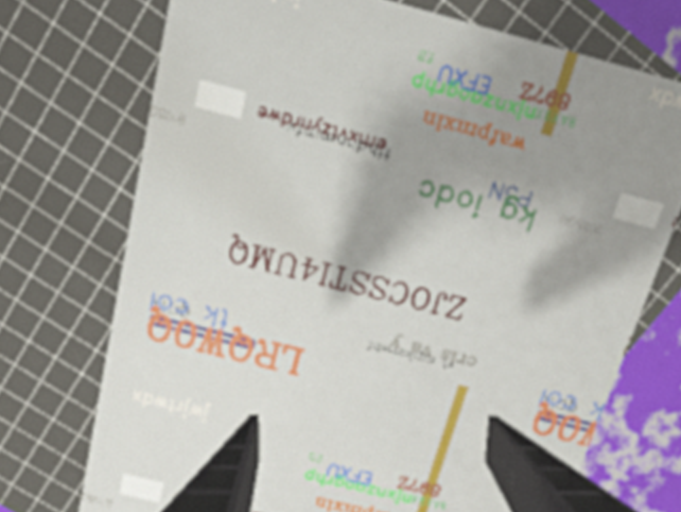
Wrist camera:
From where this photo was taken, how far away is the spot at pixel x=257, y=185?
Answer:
Approx. 9.0 in
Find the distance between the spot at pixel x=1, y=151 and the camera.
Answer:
Approx. 8.9 in
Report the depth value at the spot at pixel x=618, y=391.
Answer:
Approx. 9.7 in
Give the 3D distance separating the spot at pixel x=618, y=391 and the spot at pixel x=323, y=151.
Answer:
Approx. 6.3 in
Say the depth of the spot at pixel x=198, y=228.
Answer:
Approx. 9.1 in
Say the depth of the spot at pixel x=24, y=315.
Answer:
Approx. 9.3 in
